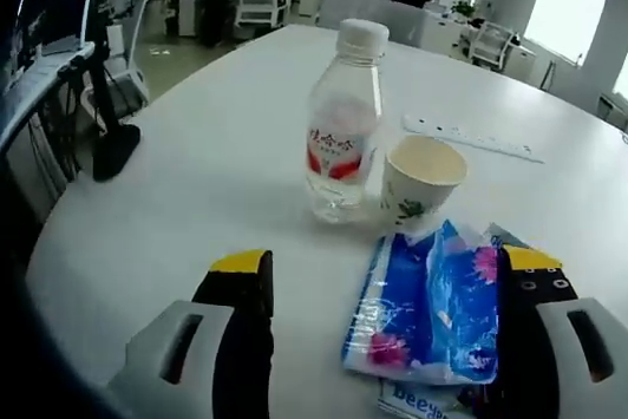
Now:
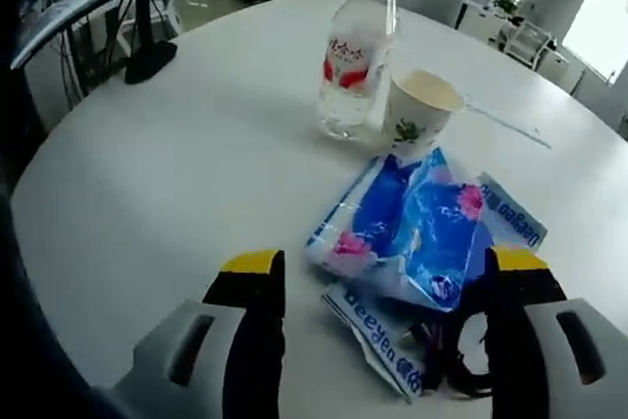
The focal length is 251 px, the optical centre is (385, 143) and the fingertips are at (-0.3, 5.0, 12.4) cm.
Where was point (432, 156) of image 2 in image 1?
[443, 230]
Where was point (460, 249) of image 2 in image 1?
[488, 314]
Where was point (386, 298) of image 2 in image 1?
[433, 385]
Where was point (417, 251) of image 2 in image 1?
[450, 335]
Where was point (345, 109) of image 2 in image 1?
[339, 197]
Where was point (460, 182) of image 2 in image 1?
[474, 246]
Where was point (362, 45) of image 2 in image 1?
[351, 135]
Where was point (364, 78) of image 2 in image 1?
[357, 168]
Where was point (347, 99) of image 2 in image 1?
[340, 187]
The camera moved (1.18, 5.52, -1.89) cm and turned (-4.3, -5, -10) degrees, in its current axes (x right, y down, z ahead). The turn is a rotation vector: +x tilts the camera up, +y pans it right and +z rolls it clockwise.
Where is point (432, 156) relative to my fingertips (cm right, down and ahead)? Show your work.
In image 1: (443, 230)
Lens distortion: too large to triangulate
Estimated depth ~ 21.6 cm
Right of the camera = (x - centre x) * depth / focal length = (432 - 385) * 21.6 / 251 = 4.0 cm
Down from the camera = (y - centre y) * depth / focal length = (156 - 143) * 21.6 / 251 = 1.1 cm
Offset = (right, down, depth) - fingertips = (4.0, 1.1, 21.6) - (-0.3, 5.0, 12.4) = (4.3, -3.9, 9.2) cm
Between the fingers? no
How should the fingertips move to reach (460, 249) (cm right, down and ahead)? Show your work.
In image 1: (488, 314)
Lens distortion: too large to triangulate
Estimated depth ~ 16.9 cm
Right of the camera ~ 5.6 cm
Down from the camera ~ 8.0 cm
Offset = (right, down, depth) - fingertips = (5.6, 8.0, 16.9) - (-0.3, 5.0, 12.4) = (5.9, 3.0, 4.5) cm
Between the fingers? no
